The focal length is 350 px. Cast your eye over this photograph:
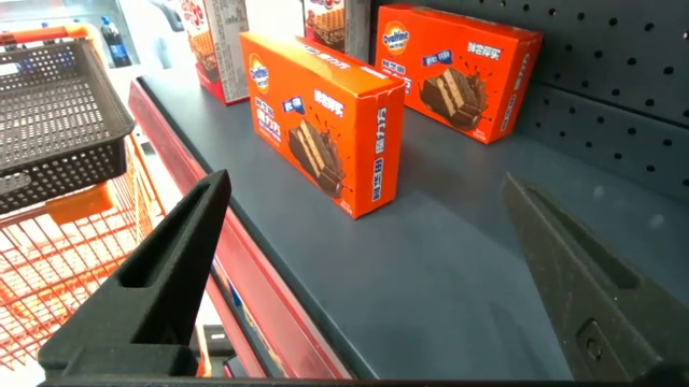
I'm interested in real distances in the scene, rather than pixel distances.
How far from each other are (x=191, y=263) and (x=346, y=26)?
17.68 inches

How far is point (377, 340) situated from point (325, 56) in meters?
0.199

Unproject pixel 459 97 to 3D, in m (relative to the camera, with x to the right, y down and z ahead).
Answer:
(0.117, -0.101, 0.360)

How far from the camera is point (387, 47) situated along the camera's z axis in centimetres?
41.4

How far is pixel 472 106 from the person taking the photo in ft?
1.157

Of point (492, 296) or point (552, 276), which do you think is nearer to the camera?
point (552, 276)

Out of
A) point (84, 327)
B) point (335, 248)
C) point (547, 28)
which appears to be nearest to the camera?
point (84, 327)

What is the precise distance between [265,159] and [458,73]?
0.683ft

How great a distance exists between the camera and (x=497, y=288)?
0.228 metres

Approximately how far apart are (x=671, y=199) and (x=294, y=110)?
0.321m

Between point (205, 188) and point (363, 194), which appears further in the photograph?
point (363, 194)

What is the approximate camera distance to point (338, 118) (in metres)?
0.238

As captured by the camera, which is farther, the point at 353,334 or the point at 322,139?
the point at 322,139

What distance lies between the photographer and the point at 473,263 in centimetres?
24.3

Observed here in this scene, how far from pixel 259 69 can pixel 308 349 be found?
0.756 feet

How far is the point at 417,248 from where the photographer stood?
25.2 centimetres

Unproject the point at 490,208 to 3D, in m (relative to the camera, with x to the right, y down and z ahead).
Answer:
(0.118, 0.010, 0.285)

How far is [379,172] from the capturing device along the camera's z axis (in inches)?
10.27

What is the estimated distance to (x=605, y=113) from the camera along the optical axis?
0.993ft

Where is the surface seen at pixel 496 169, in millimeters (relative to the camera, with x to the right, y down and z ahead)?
(140, -25, 325)

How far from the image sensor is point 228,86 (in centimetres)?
41.0

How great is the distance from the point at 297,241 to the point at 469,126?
221mm

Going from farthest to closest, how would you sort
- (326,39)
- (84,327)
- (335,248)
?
(326,39) → (335,248) → (84,327)
